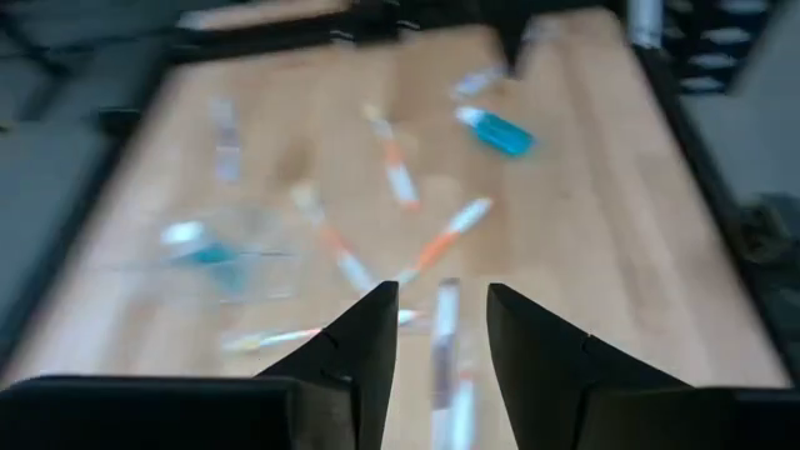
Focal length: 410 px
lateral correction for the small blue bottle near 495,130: right
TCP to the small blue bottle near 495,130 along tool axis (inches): 15.9
